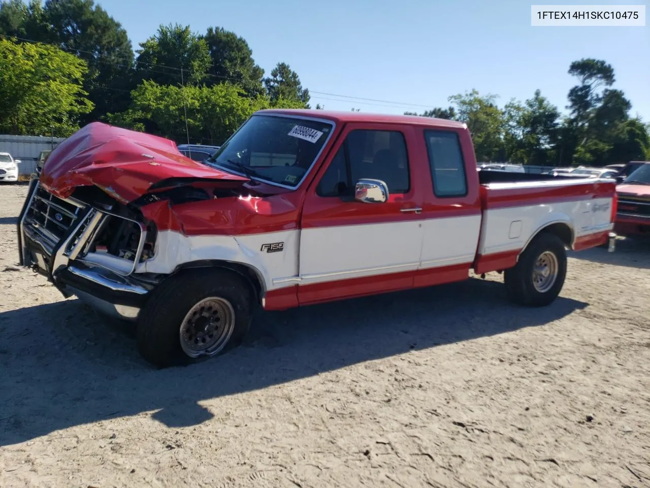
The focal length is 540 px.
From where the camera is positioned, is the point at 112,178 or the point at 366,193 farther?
the point at 366,193

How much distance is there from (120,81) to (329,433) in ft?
187

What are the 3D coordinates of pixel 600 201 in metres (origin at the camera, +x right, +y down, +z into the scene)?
(3.62, -0.56, 7.10)

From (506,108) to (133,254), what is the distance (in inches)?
2286

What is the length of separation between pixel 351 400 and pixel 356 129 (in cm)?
238

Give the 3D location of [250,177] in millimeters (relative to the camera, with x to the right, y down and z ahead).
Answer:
(-678, -605, 4891)

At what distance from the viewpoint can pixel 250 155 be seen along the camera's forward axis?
522 centimetres

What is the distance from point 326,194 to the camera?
4.63 metres

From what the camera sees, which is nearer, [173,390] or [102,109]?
[173,390]

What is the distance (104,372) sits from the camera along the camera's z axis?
4.07 m

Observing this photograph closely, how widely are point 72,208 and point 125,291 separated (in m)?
1.00

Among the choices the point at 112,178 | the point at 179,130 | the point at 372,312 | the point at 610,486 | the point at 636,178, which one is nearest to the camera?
the point at 610,486

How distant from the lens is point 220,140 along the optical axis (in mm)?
41719

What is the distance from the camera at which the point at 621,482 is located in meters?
3.21

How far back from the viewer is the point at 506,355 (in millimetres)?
5039

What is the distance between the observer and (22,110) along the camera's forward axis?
33062 mm

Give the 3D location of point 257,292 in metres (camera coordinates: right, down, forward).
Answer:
(-0.56, 0.40, 4.53)

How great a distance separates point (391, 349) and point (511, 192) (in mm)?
2329

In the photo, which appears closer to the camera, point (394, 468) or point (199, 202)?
point (394, 468)

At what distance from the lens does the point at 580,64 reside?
52.2 m

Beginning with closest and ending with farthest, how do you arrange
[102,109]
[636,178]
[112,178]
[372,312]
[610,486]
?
[610,486] < [112,178] < [372,312] < [636,178] < [102,109]

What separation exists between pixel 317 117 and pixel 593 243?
14.5 feet

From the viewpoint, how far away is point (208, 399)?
3.80m
